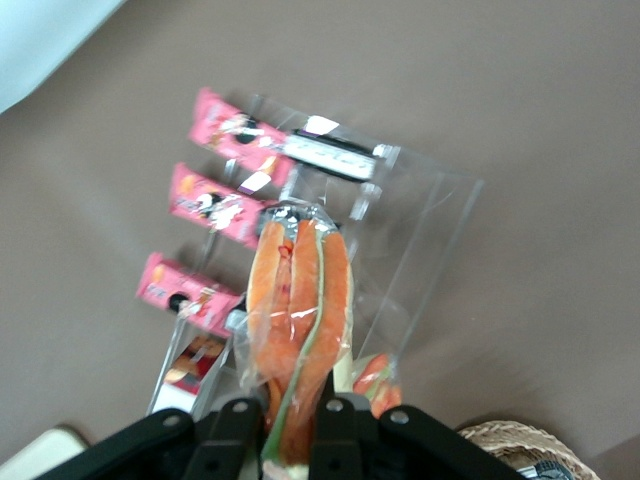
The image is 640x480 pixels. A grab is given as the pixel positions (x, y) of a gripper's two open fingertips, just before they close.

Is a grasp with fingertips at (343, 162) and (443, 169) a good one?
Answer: No

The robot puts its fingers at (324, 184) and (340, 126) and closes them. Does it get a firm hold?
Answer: Yes

